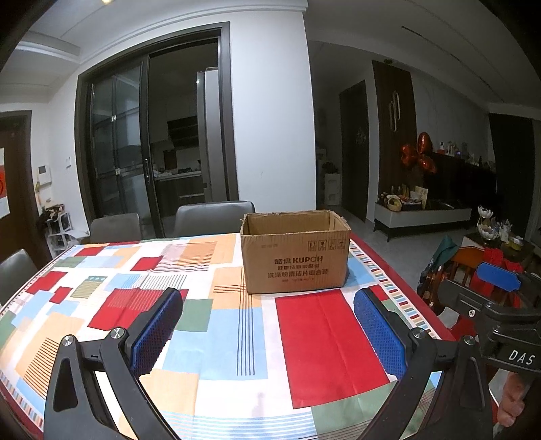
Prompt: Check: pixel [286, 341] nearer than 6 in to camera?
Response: nope

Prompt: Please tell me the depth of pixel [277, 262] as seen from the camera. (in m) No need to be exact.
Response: ~0.43 m

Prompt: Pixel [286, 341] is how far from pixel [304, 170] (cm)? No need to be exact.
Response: ~136 cm

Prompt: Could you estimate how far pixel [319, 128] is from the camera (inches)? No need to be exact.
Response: ~144 in

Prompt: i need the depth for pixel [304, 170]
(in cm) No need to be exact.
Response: ~150 cm

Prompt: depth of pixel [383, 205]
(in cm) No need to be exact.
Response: ~226 cm

